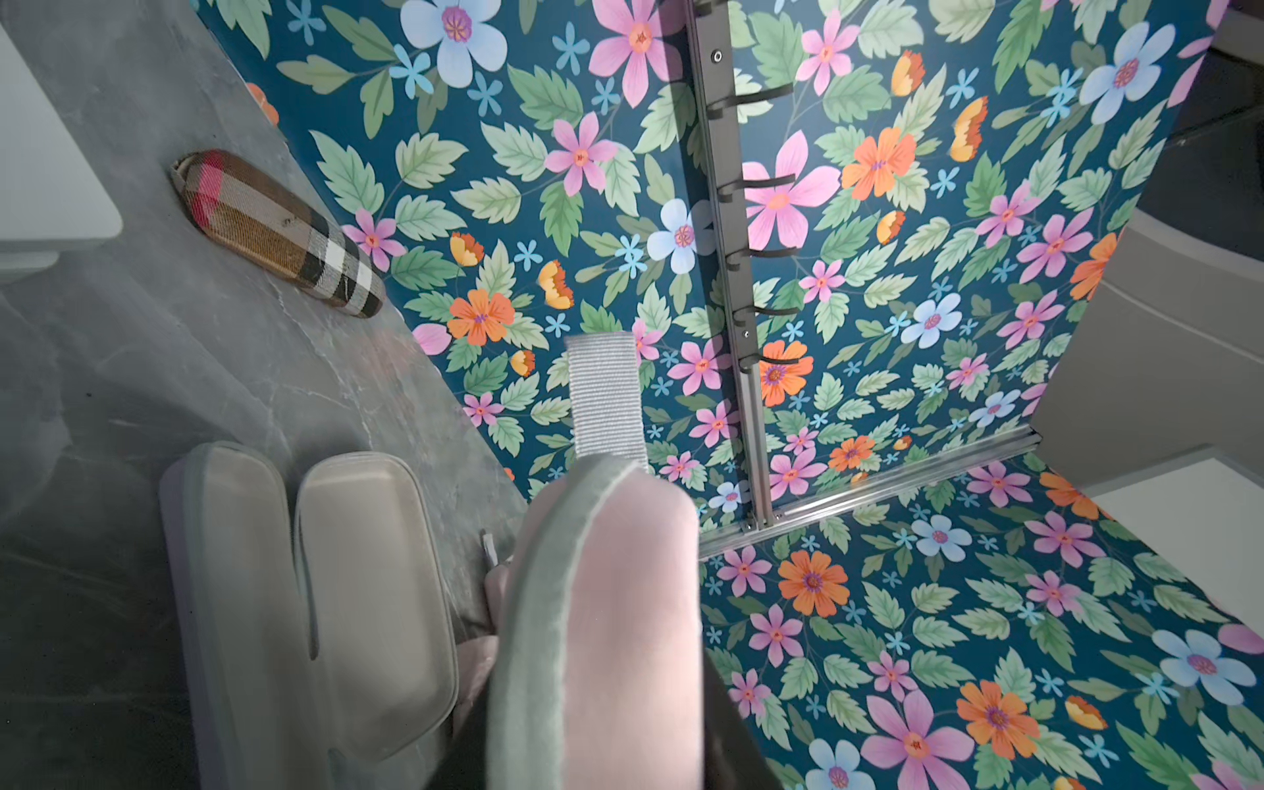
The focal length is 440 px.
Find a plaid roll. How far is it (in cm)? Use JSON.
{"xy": [274, 234], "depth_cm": 29.2}
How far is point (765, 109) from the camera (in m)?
0.447
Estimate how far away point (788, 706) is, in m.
0.711
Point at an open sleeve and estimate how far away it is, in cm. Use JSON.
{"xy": [308, 581], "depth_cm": 27.1}
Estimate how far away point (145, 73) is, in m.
0.268
